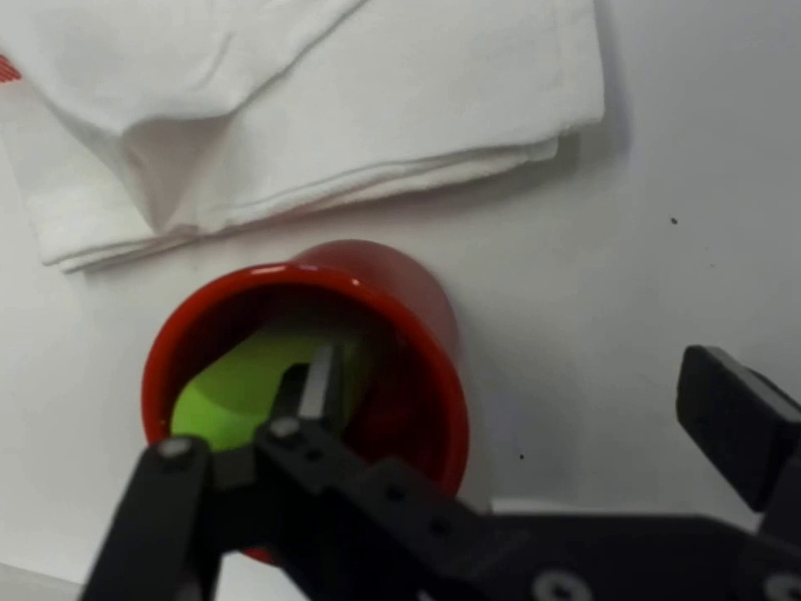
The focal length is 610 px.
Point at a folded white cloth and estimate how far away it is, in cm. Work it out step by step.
Position in the image: (391, 118)
Edges: (2, 136), (557, 136)
Size in the image = 557 - 2 = 555 px
Physical size ~ 20.6 cm
Depth = focal length * physical size / size in the image = 610 * 20.6 / 555 = 22.6 cm
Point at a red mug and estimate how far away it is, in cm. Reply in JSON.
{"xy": [408, 409], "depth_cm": 22.8}
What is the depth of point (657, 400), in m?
0.227
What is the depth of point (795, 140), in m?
0.200
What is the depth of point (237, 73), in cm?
21.4
